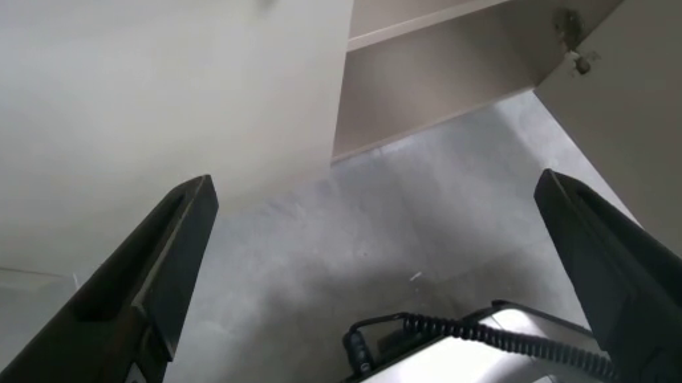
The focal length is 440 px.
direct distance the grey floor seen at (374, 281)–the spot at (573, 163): 445 mm
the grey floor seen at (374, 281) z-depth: 730 mm
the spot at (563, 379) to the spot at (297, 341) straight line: 396 mm
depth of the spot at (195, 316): 695 mm
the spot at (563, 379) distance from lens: 477 mm
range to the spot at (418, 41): 703 mm
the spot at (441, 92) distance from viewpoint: 687 mm
